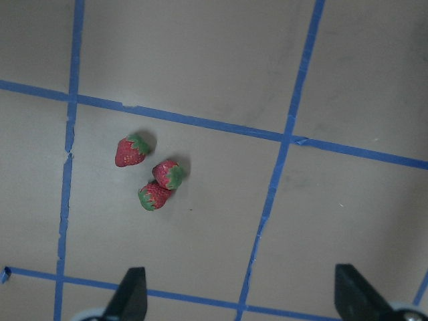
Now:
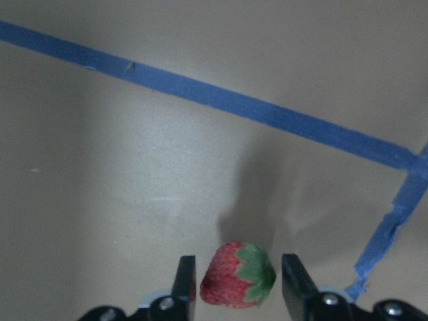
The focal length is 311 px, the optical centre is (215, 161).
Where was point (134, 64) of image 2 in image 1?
out of view
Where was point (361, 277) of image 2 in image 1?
[69, 153]
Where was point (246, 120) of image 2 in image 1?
[0, 90]
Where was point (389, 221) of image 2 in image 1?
[69, 124]
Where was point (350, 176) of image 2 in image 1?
[48, 107]
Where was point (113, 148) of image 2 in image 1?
out of view
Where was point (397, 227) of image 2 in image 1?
[73, 126]
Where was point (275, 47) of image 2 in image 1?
[3, 59]
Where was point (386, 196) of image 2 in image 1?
[64, 113]
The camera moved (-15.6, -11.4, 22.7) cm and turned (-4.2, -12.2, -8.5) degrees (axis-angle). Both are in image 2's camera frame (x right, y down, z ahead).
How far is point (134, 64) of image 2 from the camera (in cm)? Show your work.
In image 1: out of view, so can't triangulate
Estimated depth ≈ 14.5 cm
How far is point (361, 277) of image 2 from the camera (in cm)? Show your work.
In image 1: (69, 153)
Lens distortion: small
Corrected for the turn = (69, 153) rotated by (4.2, 12.2, 8.5) degrees = (147, 116)
Disparity in x = 147 − 361 = -214 px
Pixels from centre = 147 − 215 = -68 px
Depth = (focal length × move right − pixels from centre × move ahead) / disparity = (311 × (-15.6) − (-68) × 22.7) / (-214) = (-4851.6 − (-1543.6)) / (-214) = -3308 / (-214) = 15.5 cm
